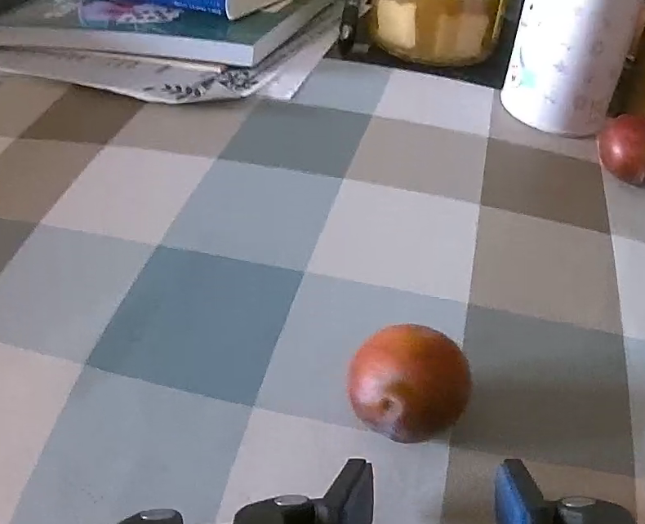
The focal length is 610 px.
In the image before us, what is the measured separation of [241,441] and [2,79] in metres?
0.331

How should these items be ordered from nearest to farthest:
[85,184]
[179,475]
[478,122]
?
1. [179,475]
2. [85,184]
3. [478,122]

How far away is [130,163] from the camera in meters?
0.291

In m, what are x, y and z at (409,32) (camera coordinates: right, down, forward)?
(0.050, -0.146, 0.363)

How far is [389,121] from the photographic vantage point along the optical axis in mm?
325

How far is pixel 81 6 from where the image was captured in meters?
0.413

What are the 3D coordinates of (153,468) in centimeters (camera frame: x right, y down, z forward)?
(-5.4, 6.1, 17.6)

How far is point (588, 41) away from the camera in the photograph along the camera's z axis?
0.941 feet

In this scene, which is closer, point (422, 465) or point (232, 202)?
point (422, 465)

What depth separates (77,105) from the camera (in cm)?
33.7

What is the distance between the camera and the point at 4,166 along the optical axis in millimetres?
293

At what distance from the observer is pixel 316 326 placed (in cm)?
21.8

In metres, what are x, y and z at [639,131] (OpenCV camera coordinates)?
(0.159, -0.072, 0.278)

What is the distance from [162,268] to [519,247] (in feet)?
0.490

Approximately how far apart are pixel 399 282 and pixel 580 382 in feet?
0.257

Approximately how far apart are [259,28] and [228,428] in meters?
0.271

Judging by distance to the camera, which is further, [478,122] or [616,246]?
[478,122]

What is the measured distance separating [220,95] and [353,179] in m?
0.104

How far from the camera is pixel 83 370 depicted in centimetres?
20.2

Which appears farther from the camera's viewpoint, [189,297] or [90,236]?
[90,236]

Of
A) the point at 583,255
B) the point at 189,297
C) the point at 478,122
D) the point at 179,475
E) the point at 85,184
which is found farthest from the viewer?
the point at 478,122

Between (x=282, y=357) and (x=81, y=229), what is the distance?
0.379ft

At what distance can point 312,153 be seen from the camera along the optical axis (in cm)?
29.8
